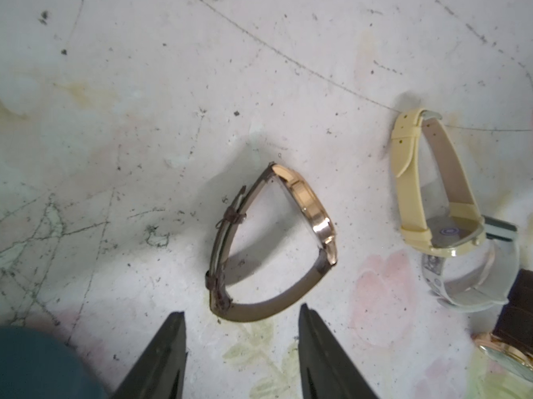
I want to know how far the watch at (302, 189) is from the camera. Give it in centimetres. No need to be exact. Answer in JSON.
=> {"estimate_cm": 13}
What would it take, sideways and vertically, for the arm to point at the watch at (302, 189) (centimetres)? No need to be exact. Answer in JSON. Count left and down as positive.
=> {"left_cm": -3, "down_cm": -2}
